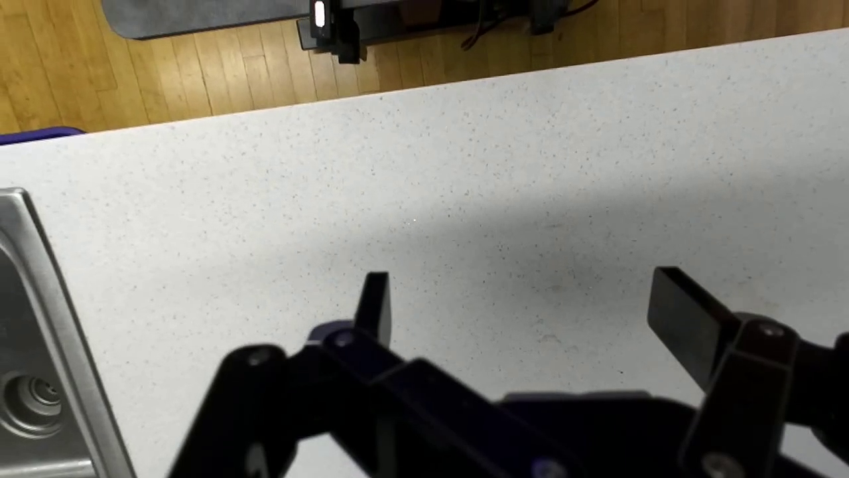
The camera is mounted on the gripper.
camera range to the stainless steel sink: 71.9 cm
